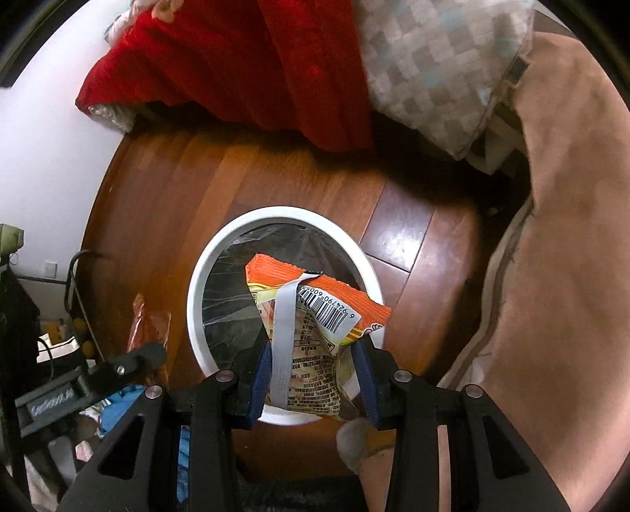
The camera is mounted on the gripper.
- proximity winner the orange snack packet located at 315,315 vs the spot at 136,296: The orange snack packet located at 315,315.
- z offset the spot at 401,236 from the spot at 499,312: 11.3 inches.
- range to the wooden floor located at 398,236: 19.3 inches.
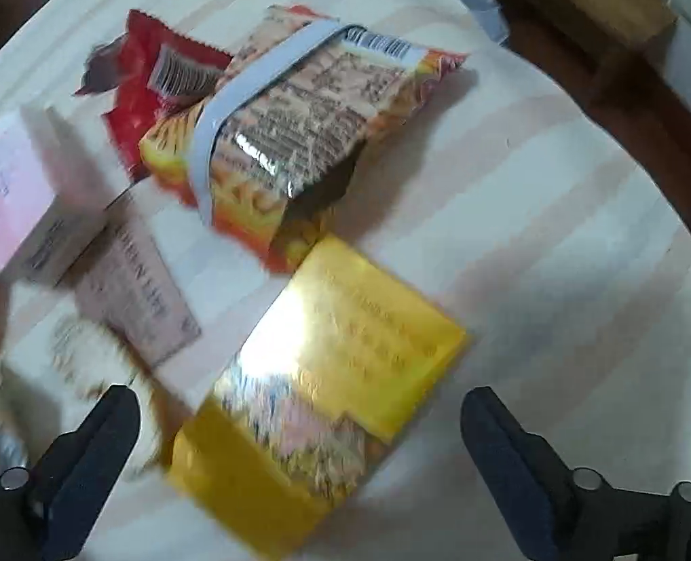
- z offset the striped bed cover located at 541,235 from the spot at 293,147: 1.0 inches.
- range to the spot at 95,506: 2.7 inches.
